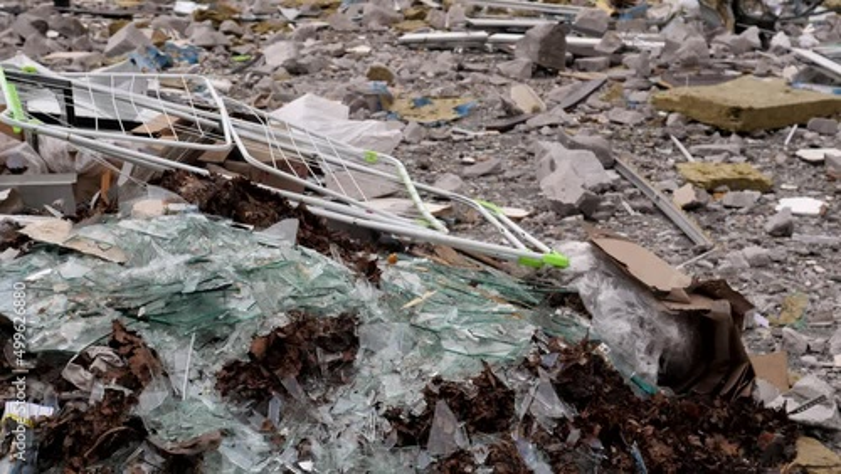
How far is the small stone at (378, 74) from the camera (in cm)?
886.7
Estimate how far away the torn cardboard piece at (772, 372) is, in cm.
428.9
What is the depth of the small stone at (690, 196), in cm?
634.2
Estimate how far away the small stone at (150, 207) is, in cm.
402.0
